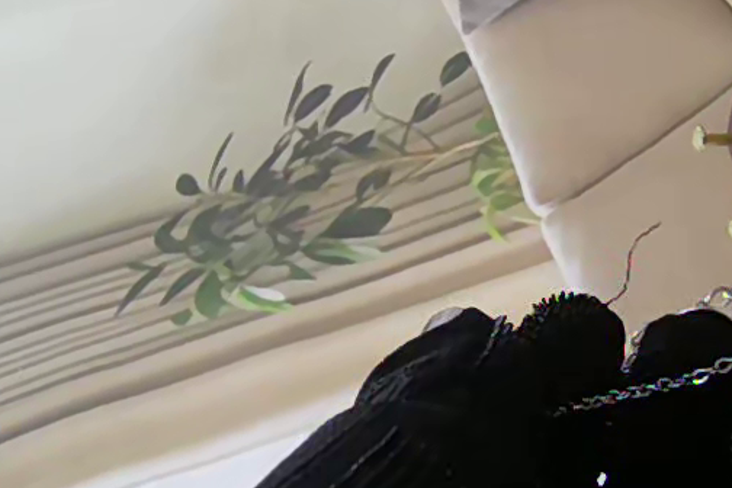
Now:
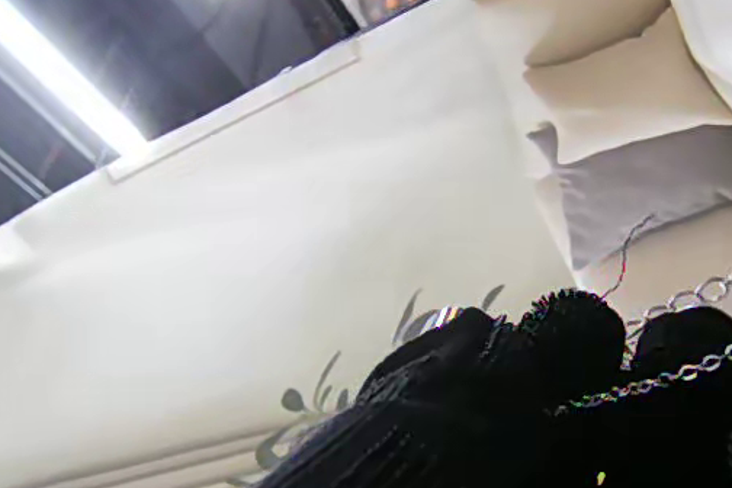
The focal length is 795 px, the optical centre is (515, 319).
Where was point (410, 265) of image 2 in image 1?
[294, 37]
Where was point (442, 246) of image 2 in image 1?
[327, 15]
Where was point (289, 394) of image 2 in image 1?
[184, 179]
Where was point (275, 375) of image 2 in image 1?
[166, 159]
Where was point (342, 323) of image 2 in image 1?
[228, 101]
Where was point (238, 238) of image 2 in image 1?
[109, 19]
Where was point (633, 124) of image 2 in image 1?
out of view
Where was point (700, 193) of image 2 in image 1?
out of view
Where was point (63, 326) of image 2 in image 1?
out of view
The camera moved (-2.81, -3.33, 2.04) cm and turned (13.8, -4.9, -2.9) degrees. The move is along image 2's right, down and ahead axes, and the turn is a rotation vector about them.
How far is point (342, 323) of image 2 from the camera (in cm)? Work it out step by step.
Match in image 1: (228, 101)
Lens distortion: small
With the camera's turn undone = (228, 101) rotated by (-13.8, 4.9, 2.9) degrees = (318, 289)
Parallax in y = 289 - 323 = -34 px
Pixels from centre = 289 - 319 = -30 px
Depth = (focal length × move down - pixels from centre × move ahead) / parallax = (795 × (-3.33) - (-30) × 2.04) / (-34) = (-2647.35 - (-61.2)) / (-34) = -2586.15 / (-34) = 76.1 cm
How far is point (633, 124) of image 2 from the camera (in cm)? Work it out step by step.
Match in image 1: out of view, so can't triangulate
Estimated depth ≈ 80.3 cm
